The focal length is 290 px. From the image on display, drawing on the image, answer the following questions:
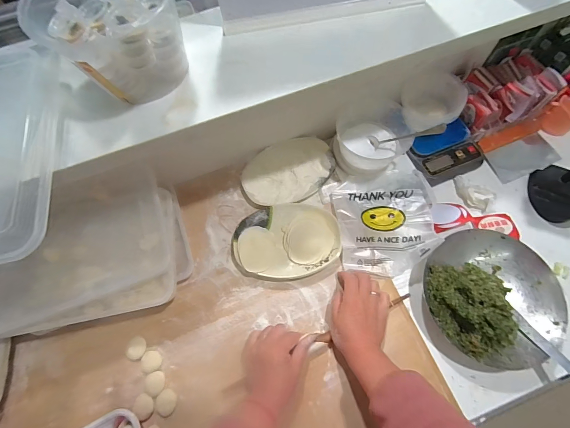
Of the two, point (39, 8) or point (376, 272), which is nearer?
point (39, 8)

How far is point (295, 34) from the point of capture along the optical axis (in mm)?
412

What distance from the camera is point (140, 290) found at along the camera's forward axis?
1.628 feet

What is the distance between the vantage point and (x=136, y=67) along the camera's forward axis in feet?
1.132

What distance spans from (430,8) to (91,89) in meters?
0.494

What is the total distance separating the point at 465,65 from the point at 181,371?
0.816 meters

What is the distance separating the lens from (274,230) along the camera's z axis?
571 millimetres

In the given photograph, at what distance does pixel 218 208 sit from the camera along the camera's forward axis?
612 mm

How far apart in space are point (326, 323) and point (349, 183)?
27.3 centimetres

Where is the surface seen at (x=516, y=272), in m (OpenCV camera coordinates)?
(0.417, 0.105, 0.528)

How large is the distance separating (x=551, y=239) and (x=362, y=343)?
447mm

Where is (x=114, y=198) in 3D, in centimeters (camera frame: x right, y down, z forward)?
(-30.9, -2.8, 53.9)

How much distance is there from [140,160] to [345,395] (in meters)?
0.543

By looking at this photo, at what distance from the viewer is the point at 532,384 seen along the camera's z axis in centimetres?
48.8

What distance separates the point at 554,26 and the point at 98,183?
96.9 centimetres

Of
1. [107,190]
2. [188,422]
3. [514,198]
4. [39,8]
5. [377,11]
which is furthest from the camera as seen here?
[514,198]

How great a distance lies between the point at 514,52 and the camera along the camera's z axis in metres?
0.630

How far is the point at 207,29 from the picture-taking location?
0.463 meters

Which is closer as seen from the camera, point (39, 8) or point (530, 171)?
point (39, 8)

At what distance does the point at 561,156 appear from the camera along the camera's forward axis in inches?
24.75

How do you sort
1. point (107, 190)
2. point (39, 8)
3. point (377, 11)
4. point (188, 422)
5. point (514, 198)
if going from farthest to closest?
point (514, 198)
point (107, 190)
point (188, 422)
point (377, 11)
point (39, 8)

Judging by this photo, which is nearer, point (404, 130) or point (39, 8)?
point (39, 8)

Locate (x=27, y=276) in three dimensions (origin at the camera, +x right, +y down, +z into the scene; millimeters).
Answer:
(-416, 100, 489)
